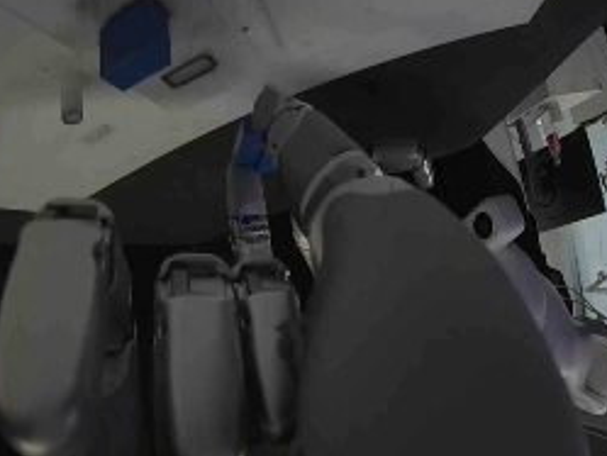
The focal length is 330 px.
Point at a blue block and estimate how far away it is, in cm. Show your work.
Position in the image: (135, 42)
Edge pixels: (135, 1), (135, 84)
Span in the image = 84 - 1 = 83 px
True span ~ 2.3 cm
Distance from the camera = focal length * true span / span in the image = 330 * 2.3 / 83 = 9.1 cm
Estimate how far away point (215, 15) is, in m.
0.11
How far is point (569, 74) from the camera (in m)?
1.14
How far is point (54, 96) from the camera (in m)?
0.11
